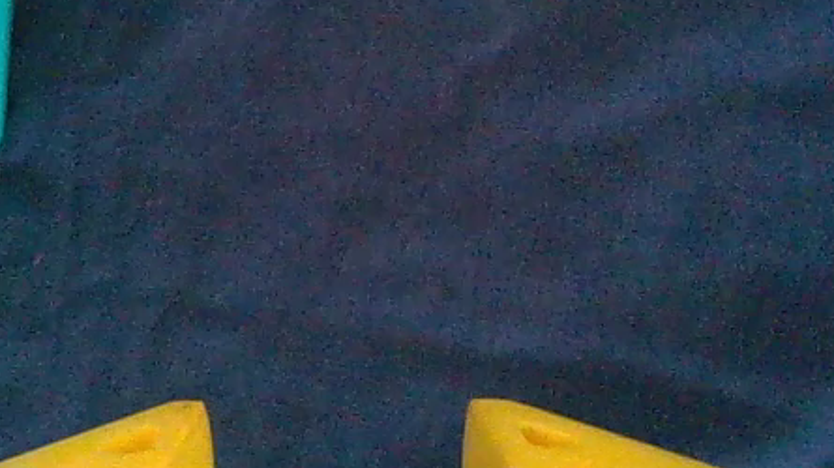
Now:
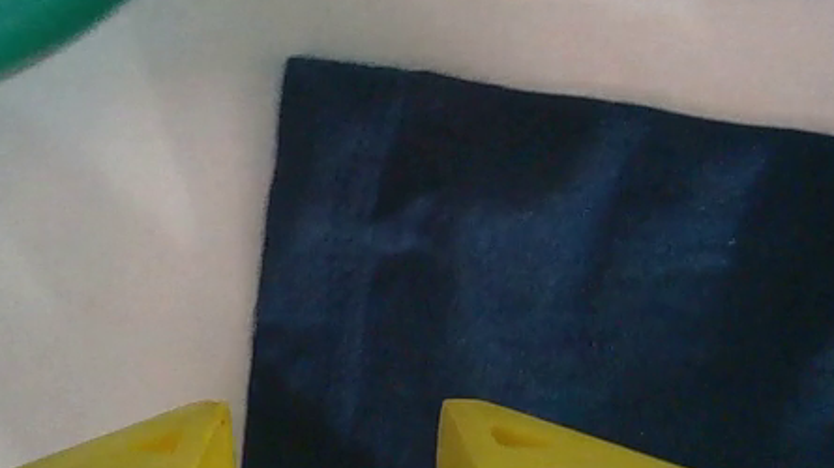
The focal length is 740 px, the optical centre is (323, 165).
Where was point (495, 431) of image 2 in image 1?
on the gripper
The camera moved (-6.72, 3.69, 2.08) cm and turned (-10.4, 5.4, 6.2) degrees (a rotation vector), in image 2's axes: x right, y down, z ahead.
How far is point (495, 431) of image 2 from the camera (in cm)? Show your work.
Same point in image 1: it moves with the camera, so can't triangulate
Depth ≈ 8.0 cm
